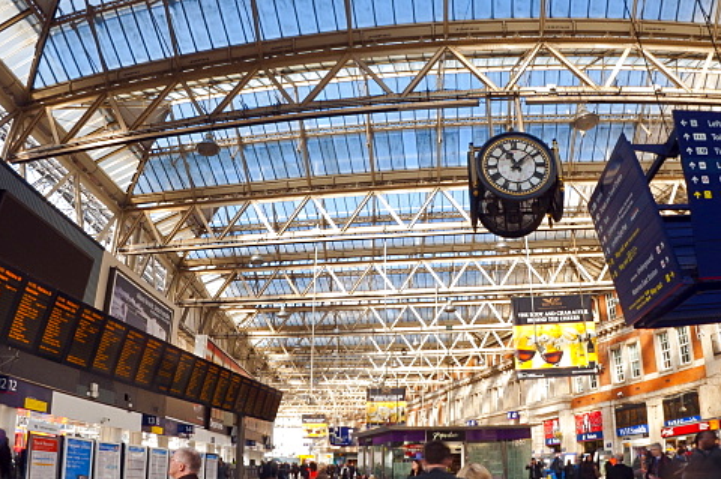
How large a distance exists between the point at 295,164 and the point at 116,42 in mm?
7899

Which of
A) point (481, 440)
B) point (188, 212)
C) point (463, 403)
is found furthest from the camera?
point (463, 403)

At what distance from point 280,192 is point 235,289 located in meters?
18.3

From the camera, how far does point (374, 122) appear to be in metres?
24.2

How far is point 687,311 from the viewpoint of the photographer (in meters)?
14.1

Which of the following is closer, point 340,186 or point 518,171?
point 518,171

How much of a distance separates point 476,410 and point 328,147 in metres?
41.9

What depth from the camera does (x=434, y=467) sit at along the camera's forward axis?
5174 millimetres

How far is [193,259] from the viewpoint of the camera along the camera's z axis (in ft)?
110

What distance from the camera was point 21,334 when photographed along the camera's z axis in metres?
12.4

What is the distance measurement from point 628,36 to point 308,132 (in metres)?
11.0

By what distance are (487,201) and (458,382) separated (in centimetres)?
5500

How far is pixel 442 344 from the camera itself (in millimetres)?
53837

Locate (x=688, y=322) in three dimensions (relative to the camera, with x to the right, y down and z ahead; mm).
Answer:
(6942, 1750, 14435)

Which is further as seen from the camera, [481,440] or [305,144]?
[481,440]

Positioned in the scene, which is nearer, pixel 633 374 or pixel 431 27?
pixel 431 27

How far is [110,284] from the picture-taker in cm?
2102

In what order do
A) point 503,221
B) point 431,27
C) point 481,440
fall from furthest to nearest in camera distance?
1. point 481,440
2. point 431,27
3. point 503,221

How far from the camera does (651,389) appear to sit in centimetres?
3530

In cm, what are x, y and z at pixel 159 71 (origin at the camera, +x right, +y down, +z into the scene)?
(-535, -451, 1957)

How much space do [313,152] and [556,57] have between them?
32.7 ft

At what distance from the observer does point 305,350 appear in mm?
56796

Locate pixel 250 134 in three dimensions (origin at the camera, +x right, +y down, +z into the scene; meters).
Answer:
(-3.82, -3.68, 25.36)
